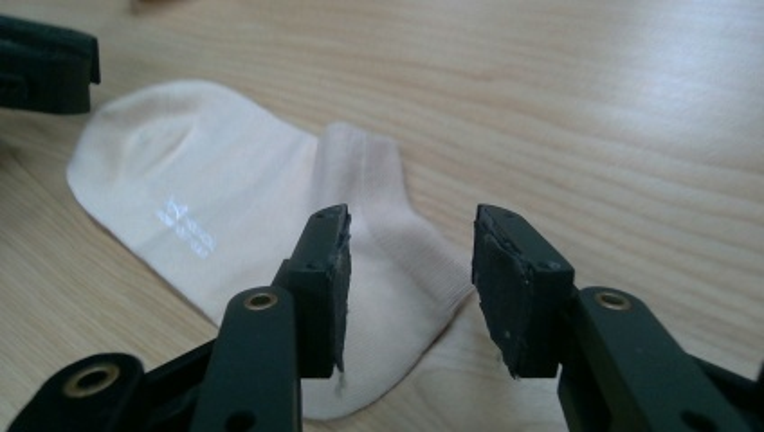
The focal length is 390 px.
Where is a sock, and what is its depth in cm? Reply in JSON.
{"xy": [200, 177], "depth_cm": 17.1}
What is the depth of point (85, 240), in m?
0.162
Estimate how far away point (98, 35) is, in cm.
25.5
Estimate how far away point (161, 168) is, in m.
0.177
